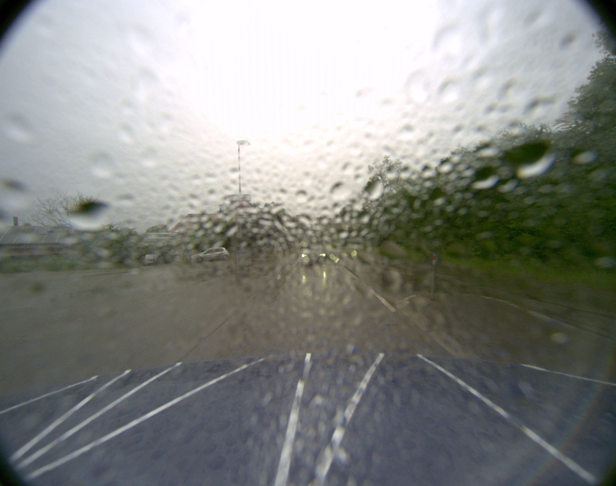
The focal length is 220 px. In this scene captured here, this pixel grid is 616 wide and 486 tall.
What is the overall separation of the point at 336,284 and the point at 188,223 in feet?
106

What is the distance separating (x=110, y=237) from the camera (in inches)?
829

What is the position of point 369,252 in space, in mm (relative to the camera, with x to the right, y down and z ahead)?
(7549, 873, 27076)

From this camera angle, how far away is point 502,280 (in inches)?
325

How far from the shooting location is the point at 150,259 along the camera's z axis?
34425 mm

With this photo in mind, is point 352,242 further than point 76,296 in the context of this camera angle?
Yes

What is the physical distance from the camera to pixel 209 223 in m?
26.6

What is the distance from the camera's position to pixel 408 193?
66.3 ft

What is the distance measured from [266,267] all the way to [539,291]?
12.8m

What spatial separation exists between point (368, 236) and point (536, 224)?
28647 mm

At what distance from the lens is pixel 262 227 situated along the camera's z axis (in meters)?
28.0

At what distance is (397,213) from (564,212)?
14.9m

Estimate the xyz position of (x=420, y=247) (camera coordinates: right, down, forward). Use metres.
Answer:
(9.07, 0.16, 17.63)

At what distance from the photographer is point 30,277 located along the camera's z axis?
37.2 feet

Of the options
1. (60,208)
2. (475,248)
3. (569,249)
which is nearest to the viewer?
(569,249)

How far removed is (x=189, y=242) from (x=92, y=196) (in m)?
13.9

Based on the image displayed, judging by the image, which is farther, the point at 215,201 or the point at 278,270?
the point at 278,270

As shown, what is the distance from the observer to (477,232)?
39.1ft

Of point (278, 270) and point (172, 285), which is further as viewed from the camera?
point (278, 270)

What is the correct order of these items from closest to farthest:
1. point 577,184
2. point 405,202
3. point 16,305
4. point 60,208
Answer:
1. point 16,305
2. point 577,184
3. point 405,202
4. point 60,208

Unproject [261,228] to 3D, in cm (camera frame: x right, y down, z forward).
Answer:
(-626, -219, 2805)

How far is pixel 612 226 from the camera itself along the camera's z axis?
645 cm

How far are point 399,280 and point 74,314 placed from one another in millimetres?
10135
